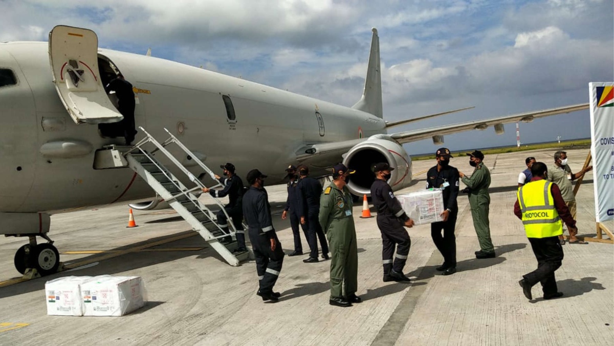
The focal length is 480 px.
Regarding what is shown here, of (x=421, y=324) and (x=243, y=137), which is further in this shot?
(x=243, y=137)

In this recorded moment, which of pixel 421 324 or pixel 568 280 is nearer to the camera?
pixel 421 324

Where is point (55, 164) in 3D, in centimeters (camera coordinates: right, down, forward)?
(-382, -13, 735)

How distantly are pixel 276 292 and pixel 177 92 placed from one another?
5137 mm

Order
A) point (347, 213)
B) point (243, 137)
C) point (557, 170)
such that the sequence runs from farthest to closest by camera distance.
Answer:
point (243, 137), point (557, 170), point (347, 213)

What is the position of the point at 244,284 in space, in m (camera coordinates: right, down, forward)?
(-0.85, 1.51, 6.53)

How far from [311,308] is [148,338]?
171 cm

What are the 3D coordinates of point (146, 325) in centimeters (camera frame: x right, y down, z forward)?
(-167, 159, 503)

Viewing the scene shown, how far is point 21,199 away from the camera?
7129 mm

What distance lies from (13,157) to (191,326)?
3953 mm

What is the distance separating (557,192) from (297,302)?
3.01m

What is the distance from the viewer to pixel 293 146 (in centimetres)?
1387

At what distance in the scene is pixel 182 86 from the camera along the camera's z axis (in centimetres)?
970

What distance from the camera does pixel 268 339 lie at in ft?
14.5

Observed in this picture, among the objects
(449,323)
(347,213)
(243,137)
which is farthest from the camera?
(243,137)

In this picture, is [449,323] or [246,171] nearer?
[449,323]

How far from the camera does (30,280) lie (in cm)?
757

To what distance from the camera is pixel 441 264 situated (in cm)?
678

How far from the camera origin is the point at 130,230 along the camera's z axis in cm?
1356

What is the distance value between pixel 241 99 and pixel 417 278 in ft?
22.8

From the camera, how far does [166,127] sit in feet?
29.7

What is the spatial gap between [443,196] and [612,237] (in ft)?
8.62

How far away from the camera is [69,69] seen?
7496mm
